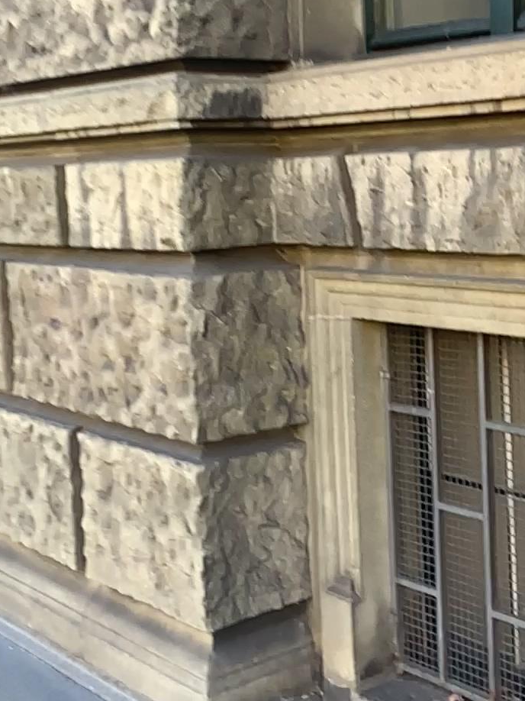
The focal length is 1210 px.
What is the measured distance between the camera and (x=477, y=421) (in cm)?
311

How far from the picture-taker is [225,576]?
3.38m

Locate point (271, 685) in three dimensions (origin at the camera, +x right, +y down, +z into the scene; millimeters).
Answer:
(27, 932, 3492)

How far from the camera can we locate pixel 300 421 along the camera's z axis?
11.2 feet

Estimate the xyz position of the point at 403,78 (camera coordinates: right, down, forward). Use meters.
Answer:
(0.34, -0.65, 2.85)

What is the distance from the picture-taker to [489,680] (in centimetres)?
319

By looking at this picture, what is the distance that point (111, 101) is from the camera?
11.1 ft

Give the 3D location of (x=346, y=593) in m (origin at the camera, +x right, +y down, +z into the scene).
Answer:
(0.24, 0.68, 3.47)

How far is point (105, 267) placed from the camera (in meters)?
3.52

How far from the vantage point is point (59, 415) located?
3789 millimetres

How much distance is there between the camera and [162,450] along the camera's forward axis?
339 centimetres

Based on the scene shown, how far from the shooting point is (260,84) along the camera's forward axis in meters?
3.19
